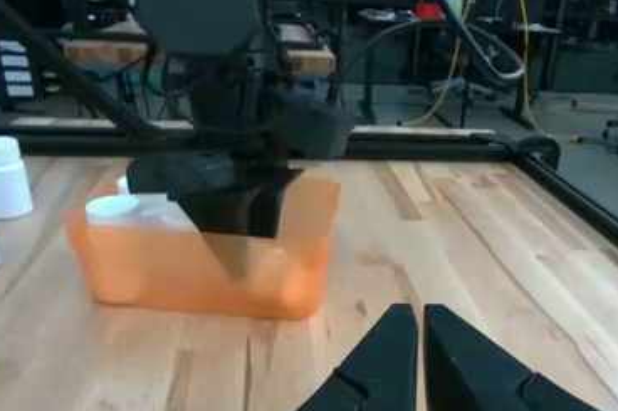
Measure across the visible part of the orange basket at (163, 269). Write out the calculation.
Actual span: about 17.8 cm
Edge pixels: (66, 230), (328, 250)
Span in the image = sqrt((328 - 66)^2 + (250 - 230)^2) = 263 px
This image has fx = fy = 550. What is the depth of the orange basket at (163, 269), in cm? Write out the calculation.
Distance from the camera = focal length * actual span / span in the image = 550 * 17.8 / 263 = 37.2 cm
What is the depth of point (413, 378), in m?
0.074
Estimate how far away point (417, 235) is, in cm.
54.5
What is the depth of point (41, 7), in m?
1.887
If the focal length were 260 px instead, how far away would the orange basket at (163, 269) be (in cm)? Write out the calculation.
Distance from the camera = focal length * actual span / span in the image = 260 * 17.8 / 263 = 17.6 cm
